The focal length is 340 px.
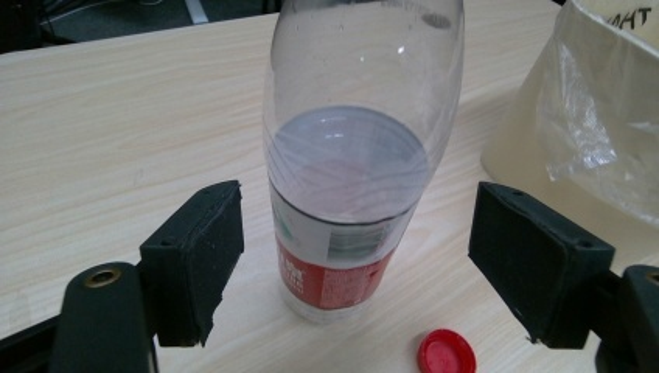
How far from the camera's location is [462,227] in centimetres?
27.1

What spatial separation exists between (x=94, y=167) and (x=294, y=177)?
9.54 inches

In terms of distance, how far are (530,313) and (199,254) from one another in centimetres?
7.6

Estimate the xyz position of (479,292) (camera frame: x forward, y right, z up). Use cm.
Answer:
(23.8, 10.6, -7.5)

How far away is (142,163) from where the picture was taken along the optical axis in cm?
28.0

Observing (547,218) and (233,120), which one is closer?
(547,218)

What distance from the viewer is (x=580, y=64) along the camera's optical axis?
0.678 ft

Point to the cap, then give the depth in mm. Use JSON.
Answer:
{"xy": [446, 352], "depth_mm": 209}

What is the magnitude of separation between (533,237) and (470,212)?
21.7 cm

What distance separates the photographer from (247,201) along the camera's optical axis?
0.27 meters

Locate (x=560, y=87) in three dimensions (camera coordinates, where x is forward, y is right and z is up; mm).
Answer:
(216, 149, 64)

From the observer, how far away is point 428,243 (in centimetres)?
25.9

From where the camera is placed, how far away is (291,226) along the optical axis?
0.13 metres

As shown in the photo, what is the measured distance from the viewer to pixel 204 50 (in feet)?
1.27

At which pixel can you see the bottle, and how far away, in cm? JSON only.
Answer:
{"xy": [353, 163], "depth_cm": 10.6}

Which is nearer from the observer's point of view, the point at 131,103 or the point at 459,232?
the point at 459,232

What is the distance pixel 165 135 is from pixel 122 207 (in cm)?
7.9

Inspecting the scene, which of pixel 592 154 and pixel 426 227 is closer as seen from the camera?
pixel 592 154

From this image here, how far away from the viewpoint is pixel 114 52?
369 mm
